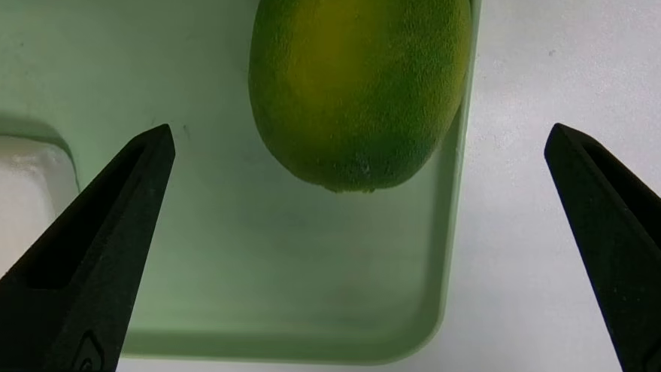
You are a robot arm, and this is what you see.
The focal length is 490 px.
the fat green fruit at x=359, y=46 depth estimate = 0.121 m
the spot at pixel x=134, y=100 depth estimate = 0.192 m
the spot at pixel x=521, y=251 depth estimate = 0.222 m
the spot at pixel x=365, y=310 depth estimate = 0.239 m
